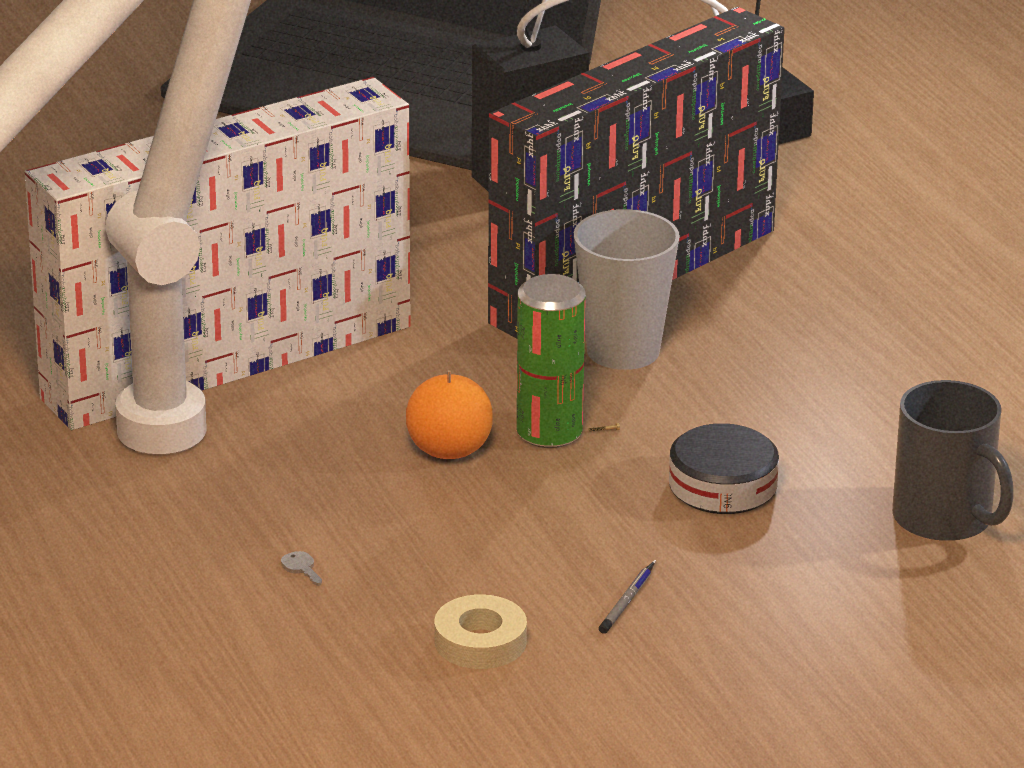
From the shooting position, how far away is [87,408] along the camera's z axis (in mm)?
2967

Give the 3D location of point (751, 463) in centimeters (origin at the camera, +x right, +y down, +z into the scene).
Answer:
(18.6, 6.2, 287.1)

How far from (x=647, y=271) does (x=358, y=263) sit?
0.793 feet

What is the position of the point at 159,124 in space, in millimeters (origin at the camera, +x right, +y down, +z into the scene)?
(-269, -198, 2828)

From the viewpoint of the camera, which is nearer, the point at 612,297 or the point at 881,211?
the point at 612,297

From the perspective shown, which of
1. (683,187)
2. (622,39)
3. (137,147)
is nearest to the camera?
(137,147)

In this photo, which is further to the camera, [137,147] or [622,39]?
[622,39]

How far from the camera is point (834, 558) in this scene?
2.82 meters

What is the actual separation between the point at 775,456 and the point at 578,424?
0.553 ft

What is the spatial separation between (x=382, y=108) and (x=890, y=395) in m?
0.47

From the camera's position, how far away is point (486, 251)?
3224 mm

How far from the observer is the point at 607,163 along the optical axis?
3.06m

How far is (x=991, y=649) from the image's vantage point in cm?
272.2

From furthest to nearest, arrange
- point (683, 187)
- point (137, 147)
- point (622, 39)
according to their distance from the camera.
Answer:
point (622, 39) > point (683, 187) > point (137, 147)

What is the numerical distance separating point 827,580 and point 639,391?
0.30 meters

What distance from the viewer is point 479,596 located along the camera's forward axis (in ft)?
8.99

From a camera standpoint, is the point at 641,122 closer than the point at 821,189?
Yes

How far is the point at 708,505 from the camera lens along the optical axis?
2.87m

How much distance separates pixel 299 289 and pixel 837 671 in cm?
60.0

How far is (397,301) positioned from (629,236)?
201 mm

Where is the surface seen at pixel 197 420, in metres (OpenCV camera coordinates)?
(-0.249, 0.029, 2.937)

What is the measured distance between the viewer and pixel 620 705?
2660mm

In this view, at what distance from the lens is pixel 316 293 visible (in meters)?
3.04
